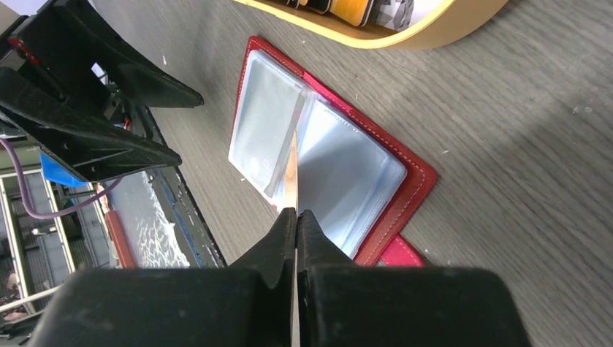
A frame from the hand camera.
Q1. Work out which of the spot at pixel x=378, y=186 and the spot at pixel x=139, y=219 is closer to the camera.
A1. the spot at pixel x=378, y=186

Q2. What depth would a depth sensor at the camera report for the spot at pixel x=36, y=242?
A2. 127.3 inches

Q3. how far is the spot at pixel x=378, y=186 from the spot at pixel x=36, y=242 in real life
A3. 167.8 inches

Q4. From the viewpoint of this shot, is the spot at pixel x=53, y=134 under 7 inches away? (Y/N)
A4. N

Q5. Report the depth value at the spot at pixel x=439, y=77.
A5. 5.3 inches

Q6. Which would the camera see as farther away: the spot at pixel x=61, y=239 or the spot at pixel x=587, y=82?
A6. the spot at pixel x=61, y=239

